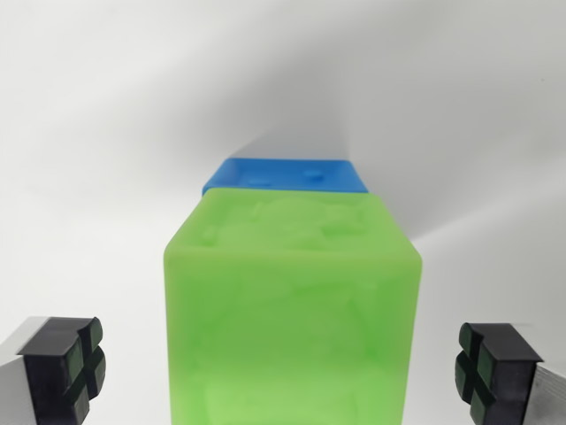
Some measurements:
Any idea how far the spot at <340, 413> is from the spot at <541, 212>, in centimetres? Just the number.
14.6
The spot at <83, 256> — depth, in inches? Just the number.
8.2
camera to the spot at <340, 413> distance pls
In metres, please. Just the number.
0.104
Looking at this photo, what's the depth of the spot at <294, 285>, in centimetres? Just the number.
9.6
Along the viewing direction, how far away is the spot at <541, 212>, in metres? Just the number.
0.200
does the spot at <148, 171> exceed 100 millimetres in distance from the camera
yep
